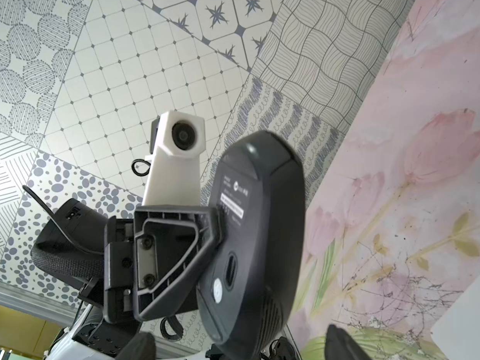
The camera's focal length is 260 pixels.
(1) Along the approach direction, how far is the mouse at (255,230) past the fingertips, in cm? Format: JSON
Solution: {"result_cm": 1.9}
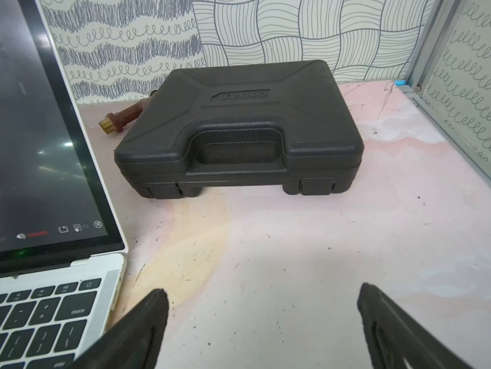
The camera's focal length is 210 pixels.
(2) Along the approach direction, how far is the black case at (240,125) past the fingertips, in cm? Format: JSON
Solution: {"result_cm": 14.7}
